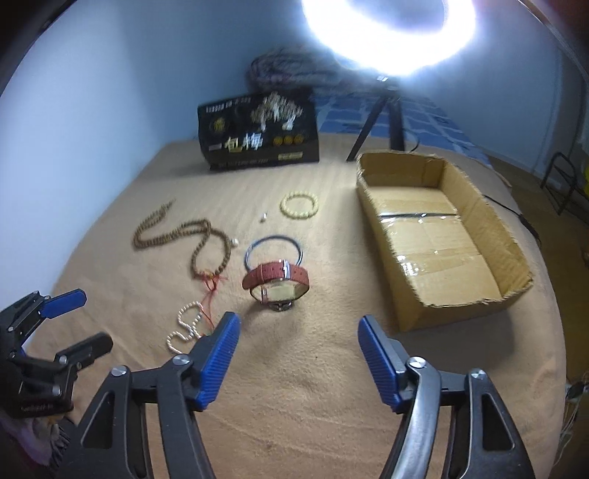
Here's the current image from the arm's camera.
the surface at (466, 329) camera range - 188 mm
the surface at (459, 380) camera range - 60 mm
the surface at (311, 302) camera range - 235 mm
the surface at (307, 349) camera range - 203 mm
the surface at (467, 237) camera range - 263 mm
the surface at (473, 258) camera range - 235 mm
